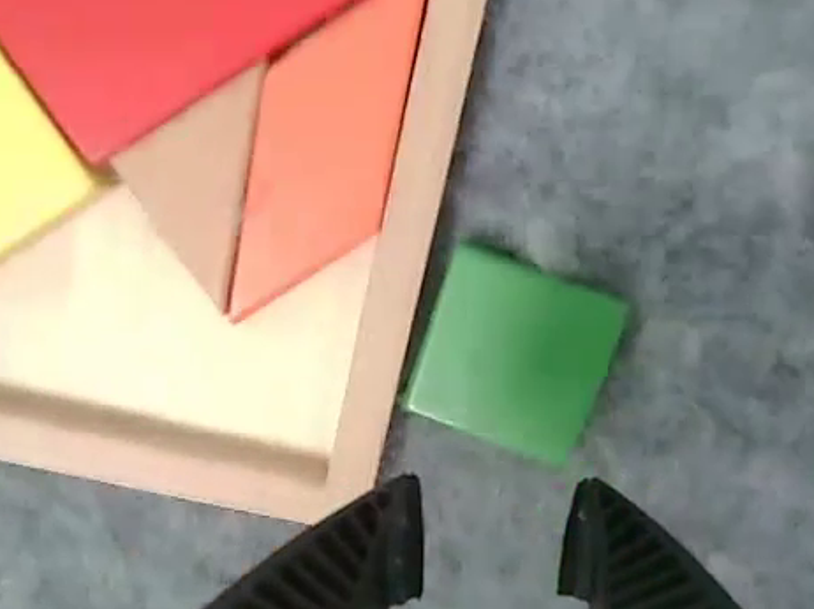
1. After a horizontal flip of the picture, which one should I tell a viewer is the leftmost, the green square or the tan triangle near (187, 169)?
the green square
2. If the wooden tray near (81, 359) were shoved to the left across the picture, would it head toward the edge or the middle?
the edge
